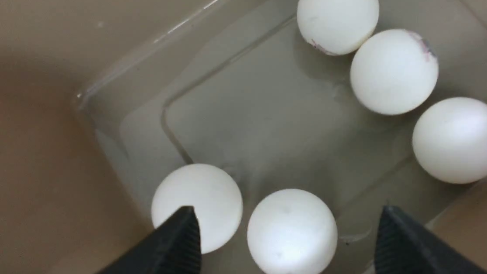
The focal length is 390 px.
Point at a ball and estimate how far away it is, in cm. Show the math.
Position in the image: (460, 138)
Edges: (459, 97), (459, 183)
Size in pixels = 183 - 97 = 86 px
Physical size ≈ 3.8 cm
Distance = focal length × physical size / size in pixels = 390 × 3.8 / 86 = 17.2 cm
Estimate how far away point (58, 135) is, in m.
0.180
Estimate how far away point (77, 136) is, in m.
0.190
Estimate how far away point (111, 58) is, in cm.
20.0
